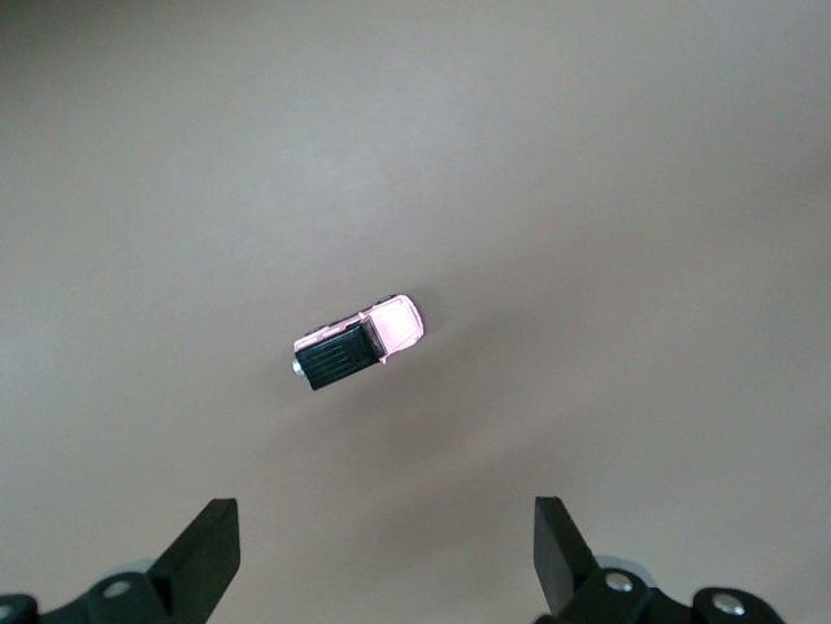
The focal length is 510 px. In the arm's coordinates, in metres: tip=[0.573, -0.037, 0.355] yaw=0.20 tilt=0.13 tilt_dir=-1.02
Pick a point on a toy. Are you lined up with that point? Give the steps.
Toy: at (360, 343)
Going straight down, the gripper lands at: (393, 308)
Offset right in the picture ≈ -0.031 m
Offset up in the picture ≈ -0.027 m
Picture right, in the arm's axes = (cos(yaw), sin(yaw)) = (cos(0.20), sin(0.20)) = (0.980, 0.199)
Picture up, in the arm's axes = (-sin(yaw), cos(yaw)) = (-0.199, 0.980)
Move = offset right * picture right + offset up * picture up = -0.031 * (0.980, 0.199) + (-0.027) * (-0.199, 0.980) = (-0.025, -0.033) m
New position = tip + move = (0.573, -0.037) + (-0.025, -0.033) = (0.548, -0.070) m
Distance to move = sqrt((-0.025)^2 + (-0.033)^2) = 0.041 m
Lined up (within 0.02 m)? 0.041 >= 0.02, so no
